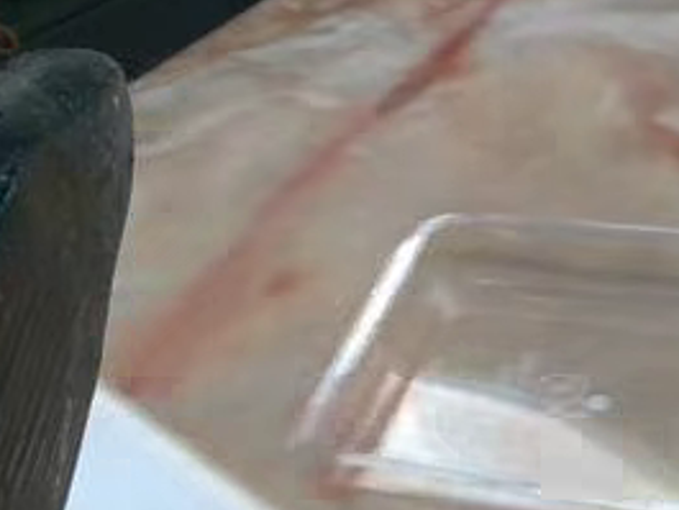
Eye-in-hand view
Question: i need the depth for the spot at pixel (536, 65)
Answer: Approx. 17.0 in.

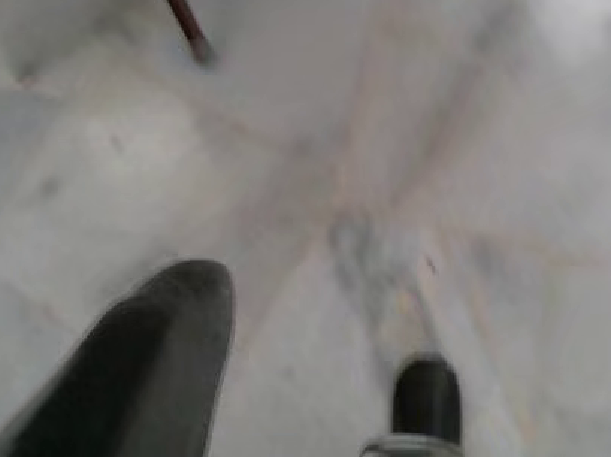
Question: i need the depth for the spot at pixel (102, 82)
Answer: Approx. 33.1 in.

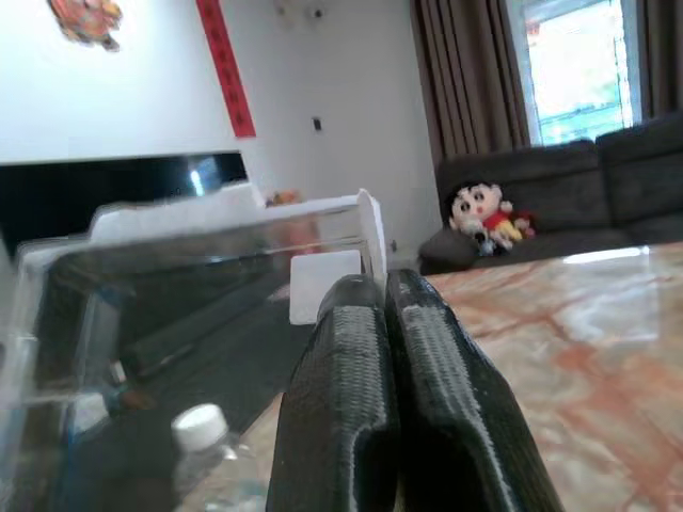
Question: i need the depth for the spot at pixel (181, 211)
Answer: Approx. 5.3 in.

